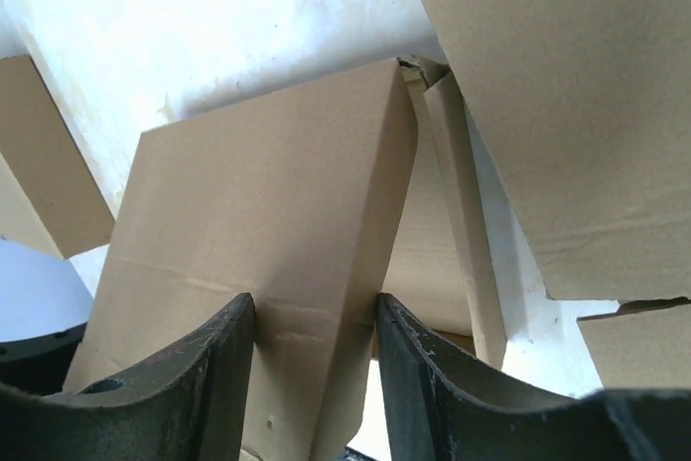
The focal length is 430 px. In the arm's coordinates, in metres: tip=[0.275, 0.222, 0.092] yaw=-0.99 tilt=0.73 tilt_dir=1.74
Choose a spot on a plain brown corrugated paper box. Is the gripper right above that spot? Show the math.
Plain brown corrugated paper box: pixel (668, 345)
Where the gripper would land: (316, 300)
Offset right in the image ≈ 0.098 m
Offset up in the image ≈ 0.007 m (measured parallel to the ground, though from here the point appears below the landing spot)
Image right, in the arm's axes = (cos(yaw), sin(yaw)) = (cos(-0.99), sin(-0.99)) = (0.549, -0.836)
Image up, in the arm's axes = (-sin(yaw), cos(yaw)) = (0.836, 0.549)
Move = offset right × image right + offset up × image up = 0.098 × (0.549, -0.836) + 0.007 × (0.836, 0.549) = (0.060, -0.078) m
Target = tip + move = (0.275, 0.222) + (0.060, -0.078) = (0.335, 0.144) m
Length of the move = √(0.060² + (-0.078)²) = 0.098 m
Lined up (within 0.02 m)? 0.098 ≥ 0.02, so no
